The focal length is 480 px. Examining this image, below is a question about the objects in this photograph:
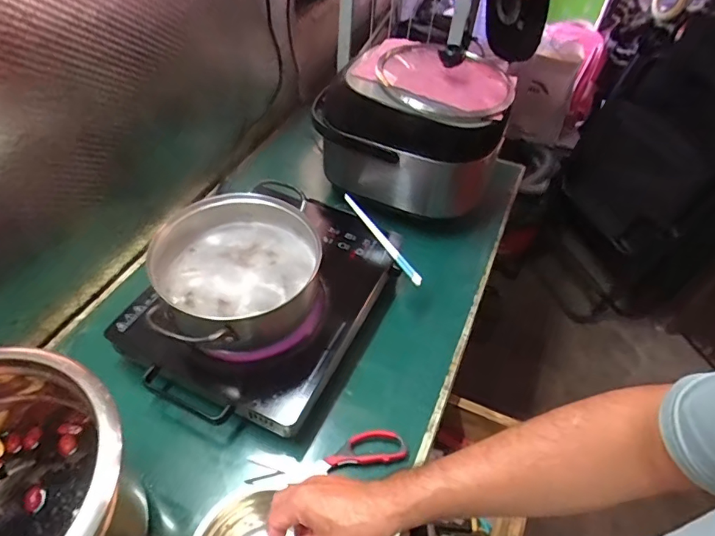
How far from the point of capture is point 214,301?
0.642m

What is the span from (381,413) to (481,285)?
314 mm

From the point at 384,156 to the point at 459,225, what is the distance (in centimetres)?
20.4

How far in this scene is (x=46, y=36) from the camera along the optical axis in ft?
1.972

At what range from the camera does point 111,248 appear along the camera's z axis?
848 mm

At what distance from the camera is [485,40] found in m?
1.810

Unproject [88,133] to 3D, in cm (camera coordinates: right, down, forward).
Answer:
(-41.1, -20.5, 72.9)

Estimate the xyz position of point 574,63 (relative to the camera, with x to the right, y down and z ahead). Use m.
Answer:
(0.960, -0.908, 2.110)

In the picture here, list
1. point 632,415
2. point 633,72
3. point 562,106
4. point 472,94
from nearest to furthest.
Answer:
point 632,415, point 472,94, point 633,72, point 562,106

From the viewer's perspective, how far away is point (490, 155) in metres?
0.866

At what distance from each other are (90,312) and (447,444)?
0.650 m

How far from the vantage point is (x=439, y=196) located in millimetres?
932

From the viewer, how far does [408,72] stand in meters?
0.909

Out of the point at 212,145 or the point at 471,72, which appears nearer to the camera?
the point at 471,72

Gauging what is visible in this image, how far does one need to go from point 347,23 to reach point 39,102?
783mm

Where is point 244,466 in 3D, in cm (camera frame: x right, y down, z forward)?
(-15.0, 26.5, 63.5)

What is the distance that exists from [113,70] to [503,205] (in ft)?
2.555

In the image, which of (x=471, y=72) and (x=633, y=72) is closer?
(x=471, y=72)

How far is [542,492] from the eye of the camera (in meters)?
0.401

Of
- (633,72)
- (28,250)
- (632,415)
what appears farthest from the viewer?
(633,72)

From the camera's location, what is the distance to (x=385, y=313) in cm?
84.3

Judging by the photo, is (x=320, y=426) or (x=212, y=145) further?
(x=212, y=145)

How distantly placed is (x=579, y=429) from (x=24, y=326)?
2.576 feet
